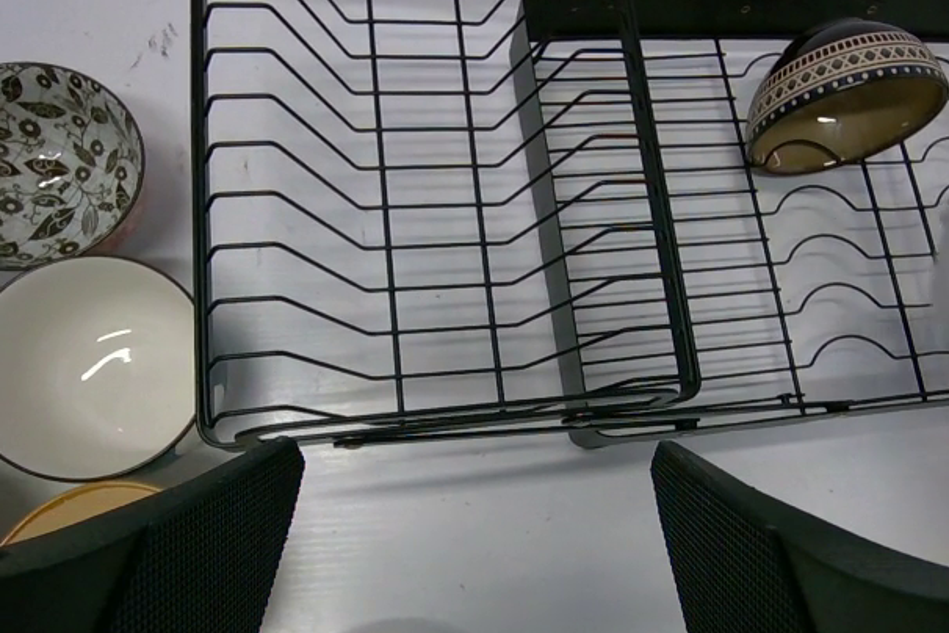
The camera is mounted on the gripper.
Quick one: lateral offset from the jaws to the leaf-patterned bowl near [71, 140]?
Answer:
252 mm left
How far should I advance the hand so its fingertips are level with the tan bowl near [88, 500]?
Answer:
Approx. 59 mm
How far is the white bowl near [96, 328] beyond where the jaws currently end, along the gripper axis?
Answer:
Approx. 153 mm
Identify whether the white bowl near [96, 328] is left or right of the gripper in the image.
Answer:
Left
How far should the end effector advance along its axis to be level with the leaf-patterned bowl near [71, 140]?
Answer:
Approx. 254 mm
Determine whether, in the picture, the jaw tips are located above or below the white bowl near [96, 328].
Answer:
Below
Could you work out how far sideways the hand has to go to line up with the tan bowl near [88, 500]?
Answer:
195 mm left
